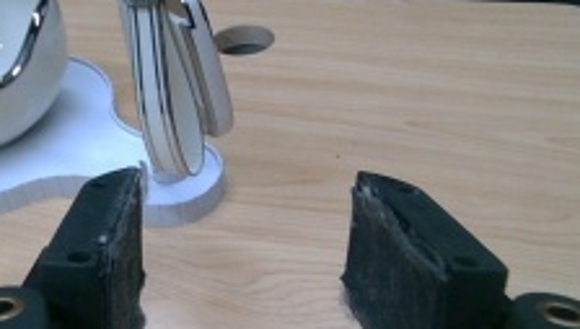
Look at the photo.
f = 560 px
The distance from the camera to point column 539, row 312 is 7.3 cm.
Of point column 314, row 89 and point column 578, row 1, the one nearer the lens is point column 314, row 89.
From the lens, point column 60, row 148 is about 32.1 cm away.
When point column 99, row 3 and point column 322, row 281 are compared by camera distance, the farther is point column 99, row 3.
The camera sees point column 428, row 244 at a depth of 8.3 cm.
distance from point column 428, row 244 to point column 578, row 1 is roughly 204.3 cm
